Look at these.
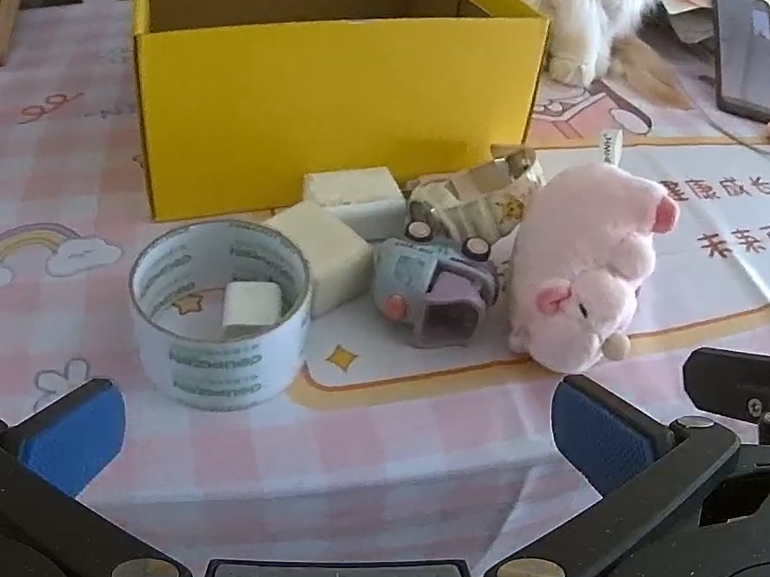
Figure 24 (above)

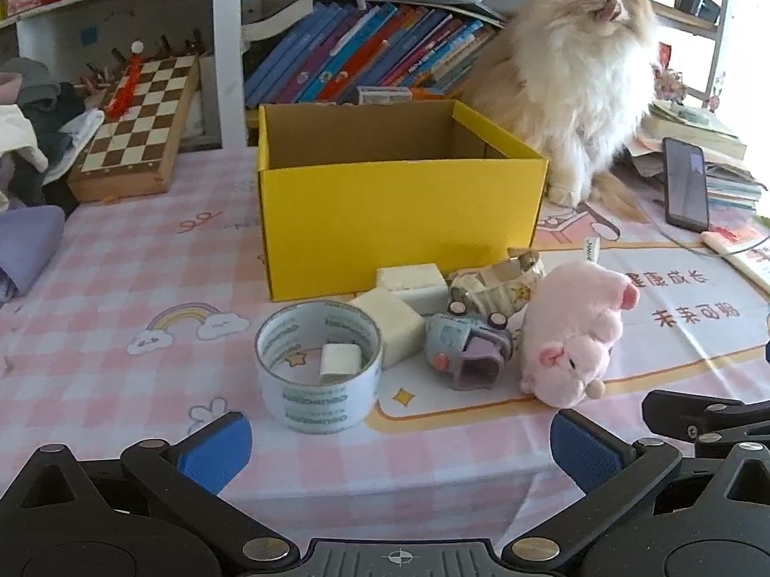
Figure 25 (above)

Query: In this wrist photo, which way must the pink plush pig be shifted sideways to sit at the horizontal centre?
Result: left
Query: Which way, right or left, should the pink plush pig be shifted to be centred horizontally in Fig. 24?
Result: left
